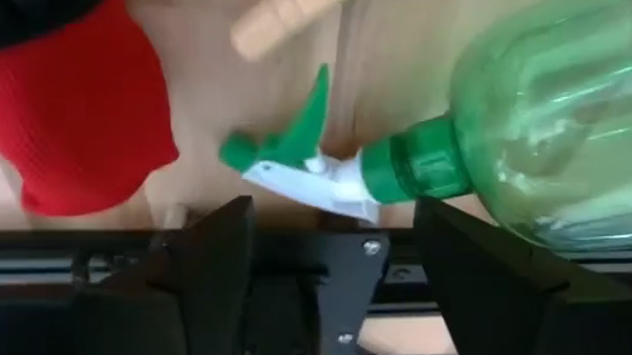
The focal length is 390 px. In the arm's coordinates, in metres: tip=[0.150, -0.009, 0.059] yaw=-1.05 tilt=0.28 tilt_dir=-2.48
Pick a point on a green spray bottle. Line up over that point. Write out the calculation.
Green spray bottle: pixel (552, 120)
Spot straight below the gripper: (322, 115)
Gap right in the image ≈ 0.066 m
Gap up in the image ≈ 0.019 m
Image right, in the arm's axes = (cos(yaw), sin(yaw)) = (cos(-1.05), sin(-1.05)) = (0.498, -0.867)
Image up, in the arm's axes = (-sin(yaw), cos(yaw)) = (0.867, 0.498)
Move = gap right × image right + gap up × image up = 0.066 × (0.498, -0.867) + 0.019 × (0.867, 0.498) = (0.049, -0.048) m
Goal = tip + move = (0.150, -0.009) + (0.049, -0.048) = (0.199, -0.057) m
Distance to move = √(0.049² + (-0.048)²) = 0.069 m
Lined up already (within 0.02 m)? 0.069 ≥ 0.02, so no
